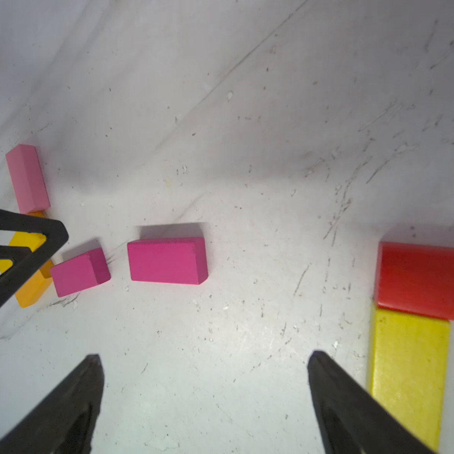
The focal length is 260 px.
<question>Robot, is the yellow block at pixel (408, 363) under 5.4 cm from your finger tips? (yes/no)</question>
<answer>No.</answer>
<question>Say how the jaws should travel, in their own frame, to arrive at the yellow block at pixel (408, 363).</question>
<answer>It's 10.0 cm right, 2.6 cm down and 2.1 cm forward in the gripper's frame.</answer>
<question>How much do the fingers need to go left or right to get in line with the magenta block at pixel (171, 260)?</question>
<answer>About 2.4 cm left.</answer>
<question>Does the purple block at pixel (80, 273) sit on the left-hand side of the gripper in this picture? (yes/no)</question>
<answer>Yes.</answer>
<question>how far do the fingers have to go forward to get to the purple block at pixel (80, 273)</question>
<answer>The purple block at pixel (80, 273): 12.2 cm.</answer>
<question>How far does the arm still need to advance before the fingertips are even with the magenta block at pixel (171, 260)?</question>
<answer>8.8 cm more.</answer>
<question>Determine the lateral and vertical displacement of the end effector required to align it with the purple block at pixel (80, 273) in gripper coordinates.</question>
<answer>Aligning the claw with the purple block at pixel (80, 273) in the gripper's own frame takes 11.2 cm left and 5.3 cm down.</answer>
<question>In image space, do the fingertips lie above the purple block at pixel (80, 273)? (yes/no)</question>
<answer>No.</answer>
